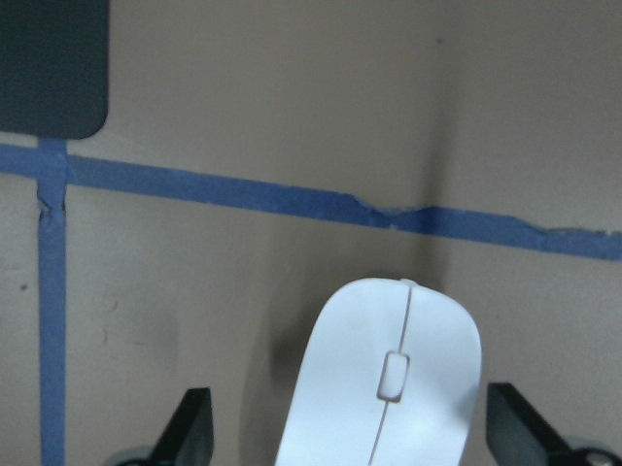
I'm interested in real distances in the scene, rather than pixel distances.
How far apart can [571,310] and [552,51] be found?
0.279 feet

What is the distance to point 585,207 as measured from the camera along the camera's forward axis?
14.7 cm

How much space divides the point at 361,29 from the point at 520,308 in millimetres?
106

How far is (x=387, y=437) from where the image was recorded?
143 millimetres

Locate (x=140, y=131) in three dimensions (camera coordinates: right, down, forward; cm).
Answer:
(-5.7, -3.4, 14.9)

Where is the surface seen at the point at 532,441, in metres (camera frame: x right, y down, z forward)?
(0.055, 0.053, 0.114)

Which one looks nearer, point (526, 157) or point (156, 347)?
point (526, 157)

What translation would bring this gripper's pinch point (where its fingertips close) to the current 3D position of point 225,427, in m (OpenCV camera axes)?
(-0.045, 0.017, 0.013)

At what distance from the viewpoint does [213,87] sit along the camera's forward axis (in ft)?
0.47

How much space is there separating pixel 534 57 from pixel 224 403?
0.16m

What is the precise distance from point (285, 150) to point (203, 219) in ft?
0.12

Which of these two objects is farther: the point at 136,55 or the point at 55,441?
the point at 55,441

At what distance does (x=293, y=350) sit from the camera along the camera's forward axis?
0.16 meters

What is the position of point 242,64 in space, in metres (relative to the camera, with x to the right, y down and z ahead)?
(-0.022, -0.053, 0.143)

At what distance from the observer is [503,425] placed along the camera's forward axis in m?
0.13

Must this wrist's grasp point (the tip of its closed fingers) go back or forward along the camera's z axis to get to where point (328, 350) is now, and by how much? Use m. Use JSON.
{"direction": "back", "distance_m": 0.018}

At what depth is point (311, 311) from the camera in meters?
0.16

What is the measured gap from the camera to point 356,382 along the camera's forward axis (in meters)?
0.14

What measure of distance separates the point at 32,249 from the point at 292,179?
0.10 m

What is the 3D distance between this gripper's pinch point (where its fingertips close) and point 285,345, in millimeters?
28

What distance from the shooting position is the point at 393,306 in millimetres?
142

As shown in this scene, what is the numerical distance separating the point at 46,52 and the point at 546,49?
157 millimetres

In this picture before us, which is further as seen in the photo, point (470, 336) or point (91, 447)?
point (91, 447)

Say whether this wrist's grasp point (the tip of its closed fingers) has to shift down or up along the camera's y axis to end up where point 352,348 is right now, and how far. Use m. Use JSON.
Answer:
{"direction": "up", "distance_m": 0.021}

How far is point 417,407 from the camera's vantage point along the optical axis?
14.2 centimetres
